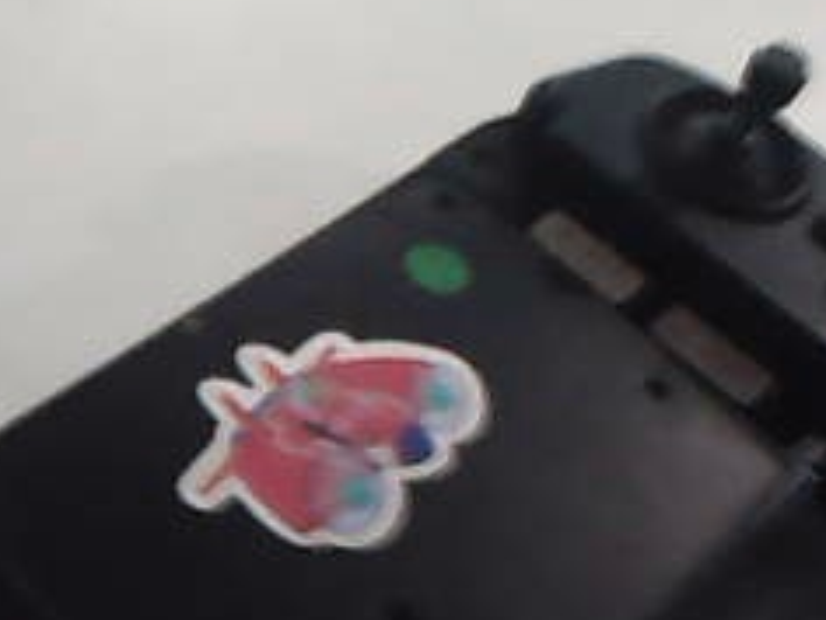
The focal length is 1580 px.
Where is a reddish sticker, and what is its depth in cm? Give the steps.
Location: (341, 422)
Edges: (209, 411), (452, 465)
Size in the image = √((452 - 209)² + (465 - 411)²) = 249 px
Physical size ≈ 3.6 cm
Distance = focal length × physical size / size in the image = 1580 × 3.6 / 249 = 22.8 cm
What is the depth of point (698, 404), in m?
0.247
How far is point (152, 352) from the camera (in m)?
0.225
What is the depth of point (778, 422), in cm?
25.8
